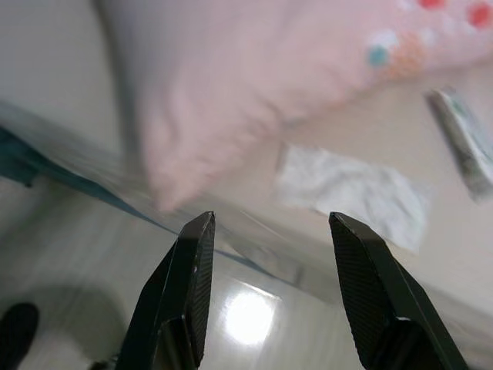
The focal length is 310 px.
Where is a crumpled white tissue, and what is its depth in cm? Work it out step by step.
Position in the image: (350, 192)
Edge pixels: (278, 164), (427, 219)
Apparent size = sqrt((427 - 278)^2 + (219 - 164)^2) = 159 px
Physical size: about 20.1 cm
Distance = focal length * physical size / apparent size = 310 * 20.1 / 159 = 39.2 cm
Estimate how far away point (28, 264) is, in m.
0.822
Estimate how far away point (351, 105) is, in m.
0.430
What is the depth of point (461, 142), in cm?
41.9
